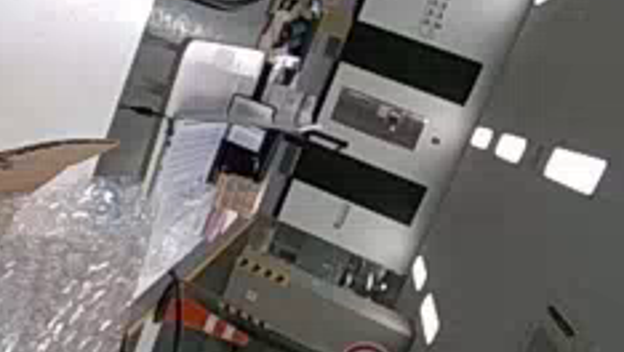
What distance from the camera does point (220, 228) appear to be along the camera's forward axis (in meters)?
1.787

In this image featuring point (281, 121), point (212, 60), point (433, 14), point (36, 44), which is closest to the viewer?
point (36, 44)

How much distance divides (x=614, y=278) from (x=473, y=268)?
2996mm

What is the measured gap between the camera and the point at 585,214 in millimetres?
4597

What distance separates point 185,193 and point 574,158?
15.321 feet

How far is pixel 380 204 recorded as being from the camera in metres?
10.322

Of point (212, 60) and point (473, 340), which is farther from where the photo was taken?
point (473, 340)

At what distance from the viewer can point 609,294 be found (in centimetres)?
376.9

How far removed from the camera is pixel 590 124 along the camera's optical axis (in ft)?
17.274

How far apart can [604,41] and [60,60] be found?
20.374 feet

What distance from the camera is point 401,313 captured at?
381.81 inches

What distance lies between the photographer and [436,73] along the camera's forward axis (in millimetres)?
9903

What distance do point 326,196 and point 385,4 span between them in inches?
133.45

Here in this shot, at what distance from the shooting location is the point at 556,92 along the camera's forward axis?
21.706 ft

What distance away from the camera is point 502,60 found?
9.738 meters

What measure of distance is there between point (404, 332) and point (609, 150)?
428.1 cm

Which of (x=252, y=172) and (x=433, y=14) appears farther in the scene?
(x=433, y=14)

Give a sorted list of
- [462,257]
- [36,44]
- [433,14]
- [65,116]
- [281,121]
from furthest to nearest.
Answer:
1. [433,14]
2. [462,257]
3. [281,121]
4. [65,116]
5. [36,44]

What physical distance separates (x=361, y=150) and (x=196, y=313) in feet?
19.556

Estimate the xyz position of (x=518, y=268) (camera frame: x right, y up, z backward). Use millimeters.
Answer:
(1766, -803, -5396)

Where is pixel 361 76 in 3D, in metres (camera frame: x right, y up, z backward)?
(0.793, 1.704, -10.059)

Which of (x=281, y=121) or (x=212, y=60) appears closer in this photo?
(x=212, y=60)

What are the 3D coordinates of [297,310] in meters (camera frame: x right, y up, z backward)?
(-0.236, -1.903, -8.248)
